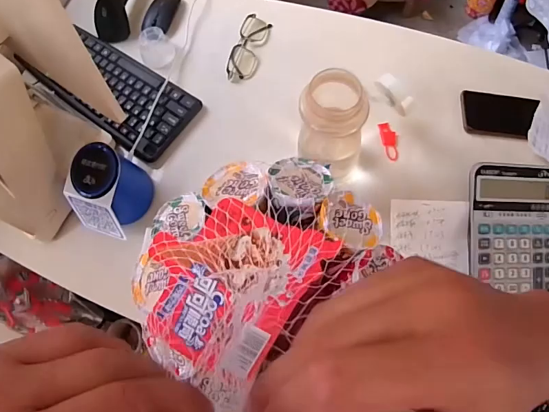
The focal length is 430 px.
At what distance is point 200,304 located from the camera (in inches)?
10.42

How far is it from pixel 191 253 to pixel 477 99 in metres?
0.561

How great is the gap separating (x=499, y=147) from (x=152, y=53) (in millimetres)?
603

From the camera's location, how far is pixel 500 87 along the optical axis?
24.72 inches

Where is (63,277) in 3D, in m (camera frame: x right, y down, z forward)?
(-0.325, 0.119, 0.599)

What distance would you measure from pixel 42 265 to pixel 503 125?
77.3cm

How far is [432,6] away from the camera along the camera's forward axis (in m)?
2.020

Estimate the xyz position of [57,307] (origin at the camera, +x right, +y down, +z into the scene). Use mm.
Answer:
(-636, 318, 1124)

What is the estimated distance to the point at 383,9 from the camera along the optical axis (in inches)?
75.25

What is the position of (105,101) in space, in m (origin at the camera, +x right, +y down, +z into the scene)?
(-0.188, -0.112, 0.435)

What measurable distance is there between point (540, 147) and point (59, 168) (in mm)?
738

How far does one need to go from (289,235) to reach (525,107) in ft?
1.860

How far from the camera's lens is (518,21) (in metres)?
1.728

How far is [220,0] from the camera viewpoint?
74.6cm

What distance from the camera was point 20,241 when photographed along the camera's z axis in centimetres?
58.6

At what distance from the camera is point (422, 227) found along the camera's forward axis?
56.4 centimetres

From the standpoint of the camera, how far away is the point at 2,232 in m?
0.574
